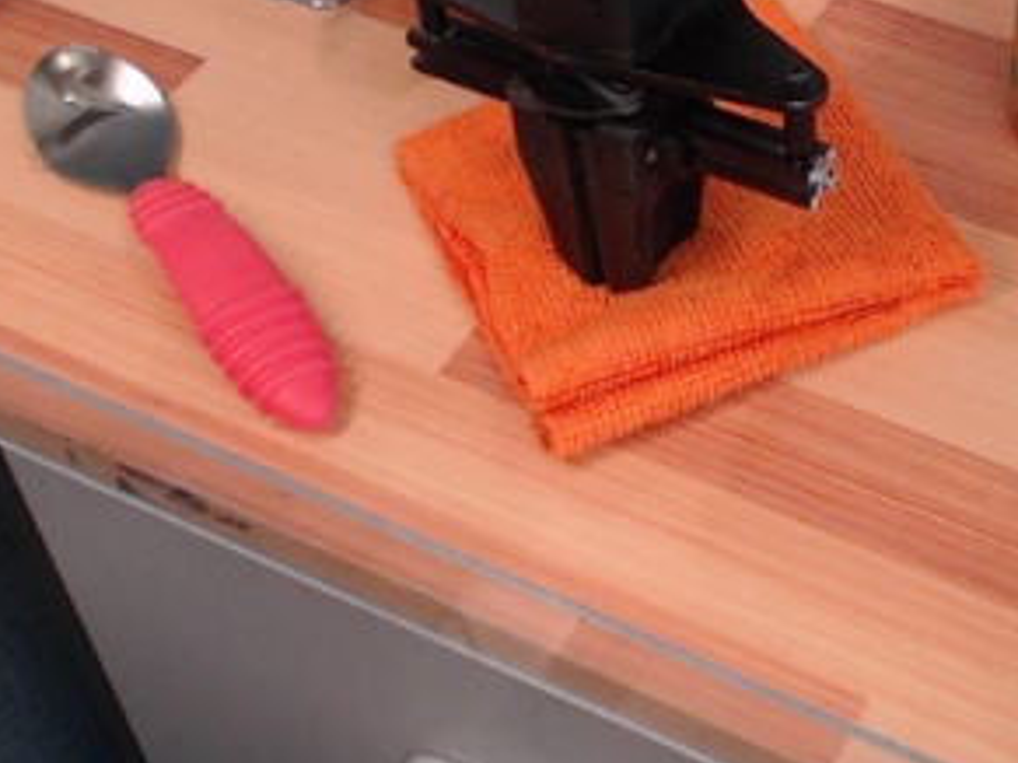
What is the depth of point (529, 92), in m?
0.440
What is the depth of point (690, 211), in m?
0.470
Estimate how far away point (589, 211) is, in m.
0.465
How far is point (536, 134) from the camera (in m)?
0.443
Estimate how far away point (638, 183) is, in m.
0.436
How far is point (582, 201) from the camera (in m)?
0.461
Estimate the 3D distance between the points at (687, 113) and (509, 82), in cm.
3.9
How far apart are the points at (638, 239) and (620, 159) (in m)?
0.023
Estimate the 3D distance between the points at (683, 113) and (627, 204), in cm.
2.4
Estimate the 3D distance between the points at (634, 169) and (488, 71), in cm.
4.5
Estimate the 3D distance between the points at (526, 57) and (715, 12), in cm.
4.2
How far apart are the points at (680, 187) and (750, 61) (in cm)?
3.6
